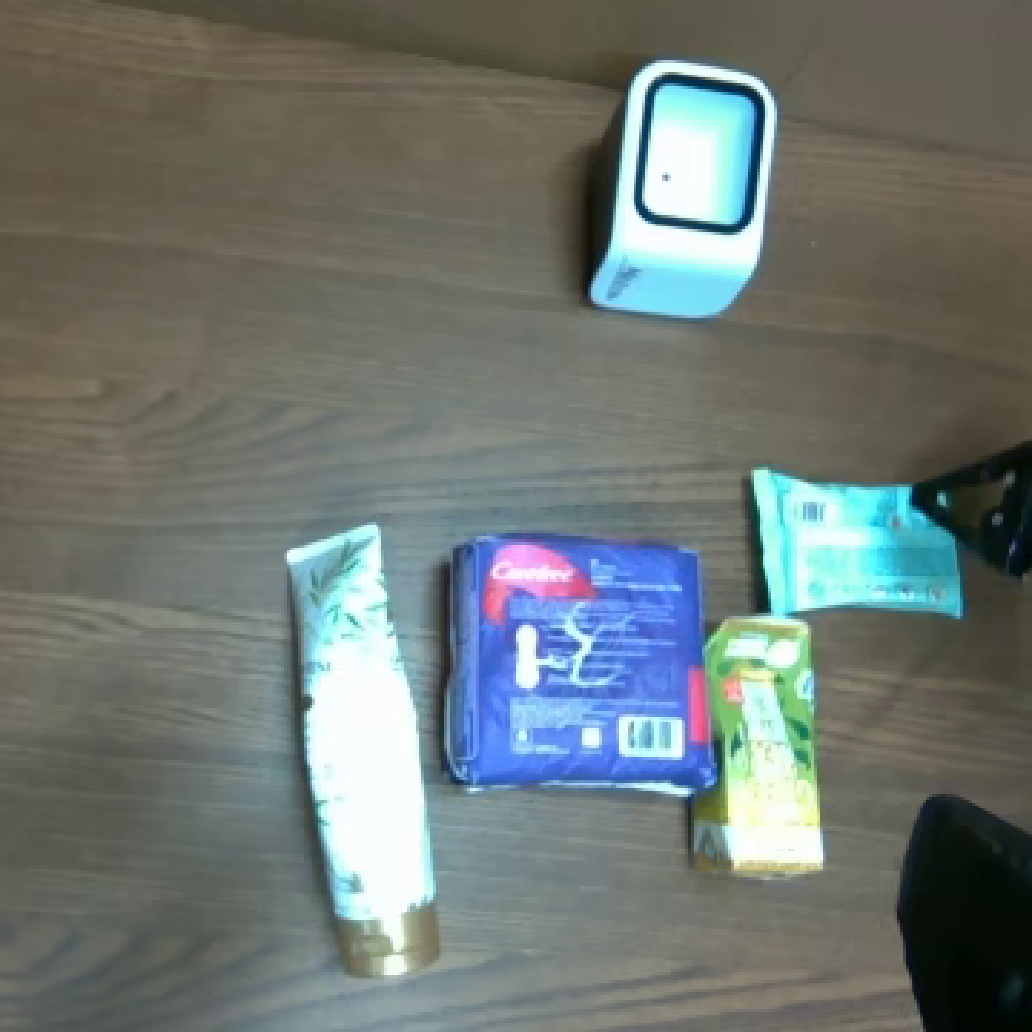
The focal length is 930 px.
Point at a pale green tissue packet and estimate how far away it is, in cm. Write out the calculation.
Location: (858, 548)
Opposite edges: (856, 607), (858, 490)
Apparent span = sqrt((858 - 856)^2 + (607 - 490)^2) = 117 px
Physical span ≈ 7.2 cm
Distance = focal length * physical span / apparent span = 930 * 7.2 / 117 = 57.2 cm
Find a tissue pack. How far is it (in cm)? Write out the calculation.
Location: (577, 686)
Opposite edges: (453, 659), (702, 668)
Apparent span = sqrt((702 - 453)^2 + (668 - 659)^2) = 249 px
Physical span ≈ 12.6 cm
Distance = focal length * physical span / apparent span = 930 * 12.6 / 249 = 47.1 cm
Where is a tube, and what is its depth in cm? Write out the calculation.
Location: (354, 683)
Opposite edges: (337, 537), (387, 973)
Apparent span = sqrt((387 - 337)^2 + (973 - 537)^2) = 439 px
Physical span ≈ 20.8 cm
Distance = focal length * physical span / apparent span = 930 * 20.8 / 439 = 44.1 cm
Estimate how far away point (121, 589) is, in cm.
49.2
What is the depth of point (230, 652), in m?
0.49
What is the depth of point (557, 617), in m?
0.47
